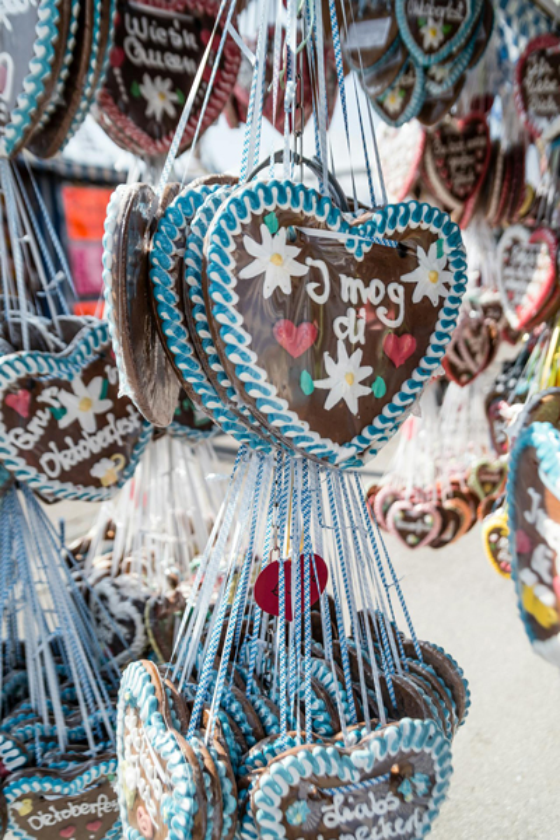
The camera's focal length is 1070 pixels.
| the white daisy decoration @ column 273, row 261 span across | 43 millimetres |
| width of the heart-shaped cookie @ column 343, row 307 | 171 millimetres |
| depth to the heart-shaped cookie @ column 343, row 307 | 654 millimetres |
